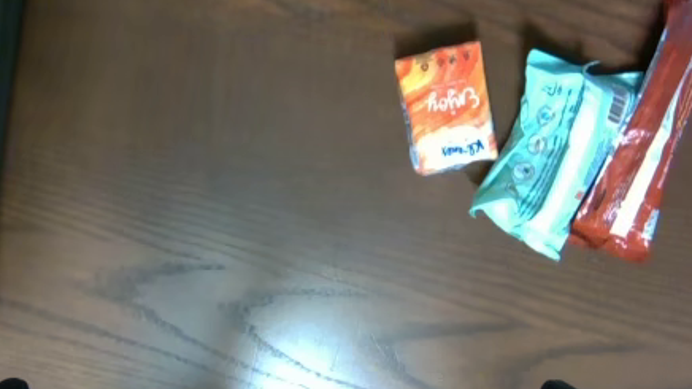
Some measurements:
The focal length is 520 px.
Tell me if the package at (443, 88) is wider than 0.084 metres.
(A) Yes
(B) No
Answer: B
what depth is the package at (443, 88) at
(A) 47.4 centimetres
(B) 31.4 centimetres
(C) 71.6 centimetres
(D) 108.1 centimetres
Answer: B
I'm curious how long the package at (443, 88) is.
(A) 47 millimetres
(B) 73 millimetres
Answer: B
